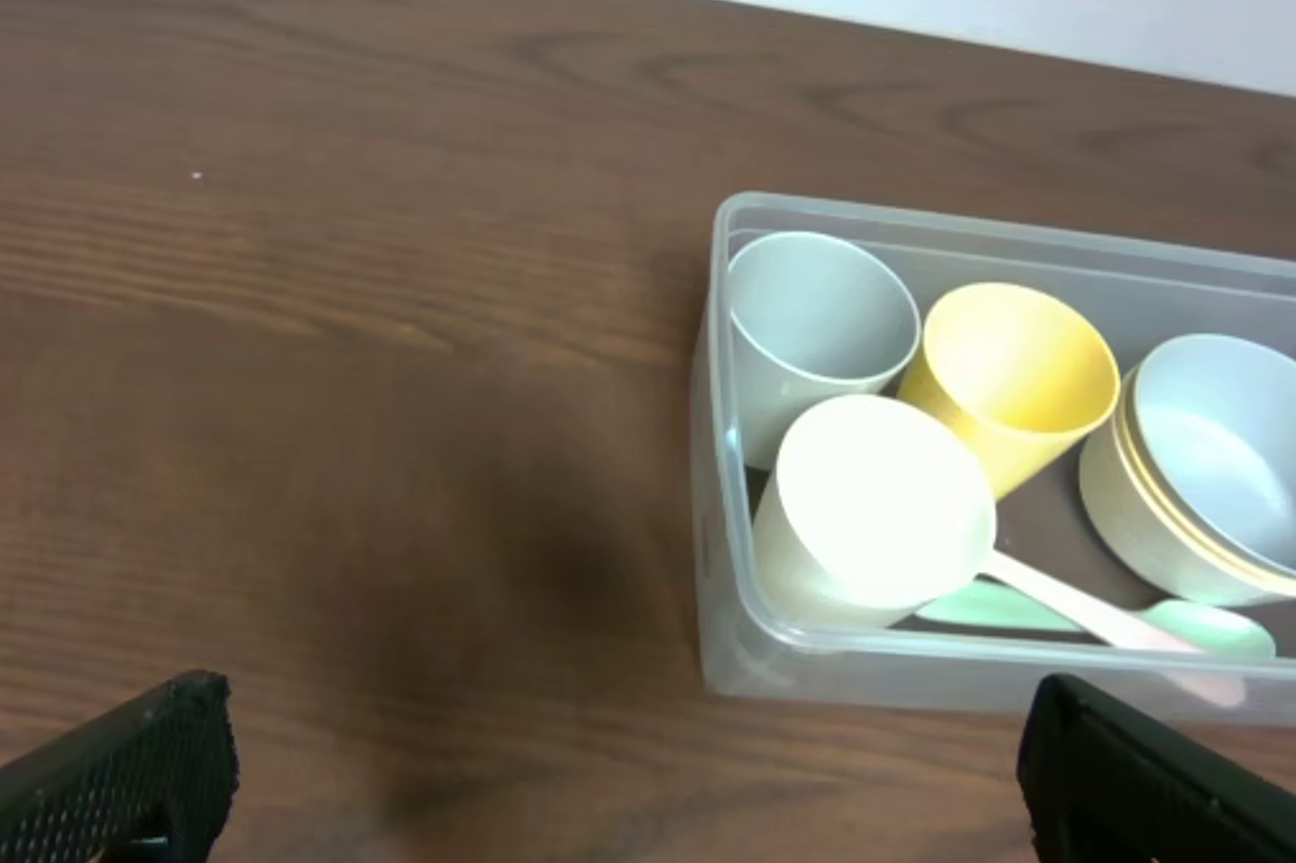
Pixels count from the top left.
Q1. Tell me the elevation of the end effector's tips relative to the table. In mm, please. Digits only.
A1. 214

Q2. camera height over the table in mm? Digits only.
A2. 312

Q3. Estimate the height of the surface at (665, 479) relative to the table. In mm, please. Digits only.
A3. 0

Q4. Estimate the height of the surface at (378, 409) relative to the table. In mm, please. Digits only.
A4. 0

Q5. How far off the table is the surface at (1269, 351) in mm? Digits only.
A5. 70

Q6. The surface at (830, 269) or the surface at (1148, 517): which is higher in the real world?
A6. surface at (830, 269)

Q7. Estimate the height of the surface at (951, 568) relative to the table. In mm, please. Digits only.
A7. 89

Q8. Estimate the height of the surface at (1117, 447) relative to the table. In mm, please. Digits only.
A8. 53

